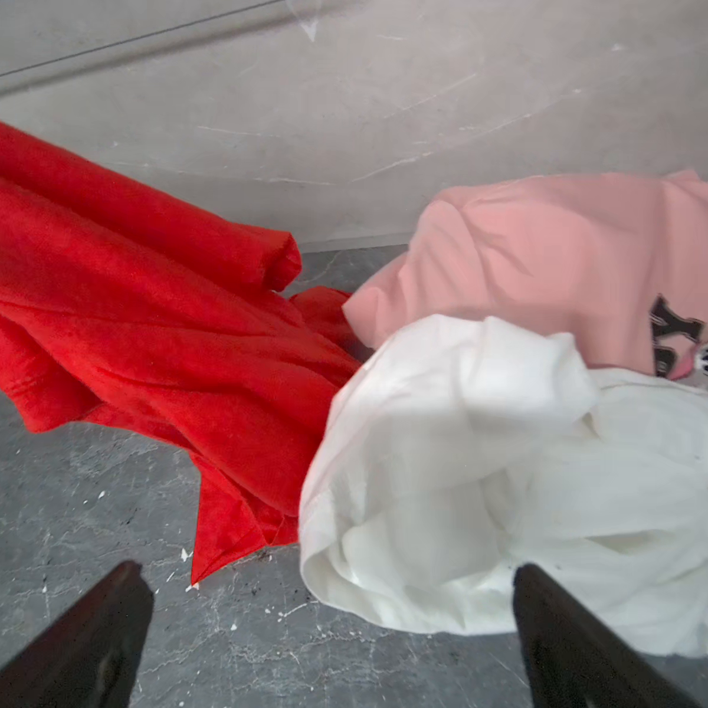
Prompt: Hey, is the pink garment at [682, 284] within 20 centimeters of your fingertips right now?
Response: nope

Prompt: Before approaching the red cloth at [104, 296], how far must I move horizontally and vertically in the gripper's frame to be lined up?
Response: left 9.7 centimeters; up 3.0 centimeters

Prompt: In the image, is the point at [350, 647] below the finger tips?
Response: yep

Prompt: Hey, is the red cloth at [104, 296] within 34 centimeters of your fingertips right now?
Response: yep

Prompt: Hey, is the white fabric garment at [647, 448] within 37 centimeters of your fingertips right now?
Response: yep

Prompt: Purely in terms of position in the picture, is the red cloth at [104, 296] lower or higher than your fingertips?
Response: higher

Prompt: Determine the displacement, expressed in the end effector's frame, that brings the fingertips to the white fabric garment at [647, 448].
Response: right 15.7 centimeters; down 3.9 centimeters; forward 9.0 centimeters

